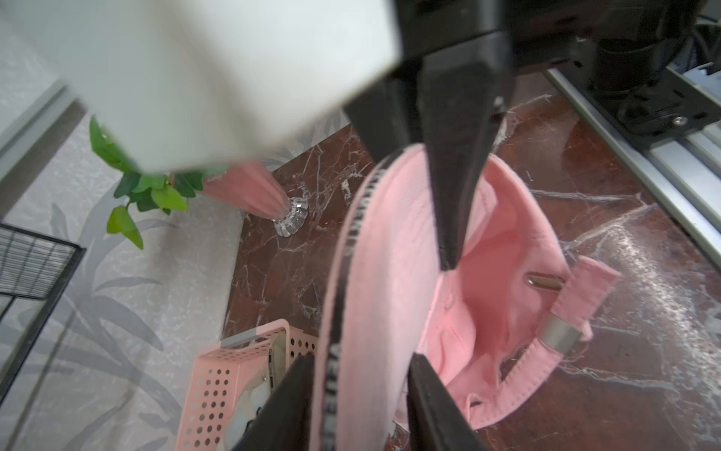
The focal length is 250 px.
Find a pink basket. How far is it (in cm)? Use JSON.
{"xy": [229, 362], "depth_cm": 45.0}
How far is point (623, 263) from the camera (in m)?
0.257
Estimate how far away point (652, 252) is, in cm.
24.9
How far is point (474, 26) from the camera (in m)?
0.062
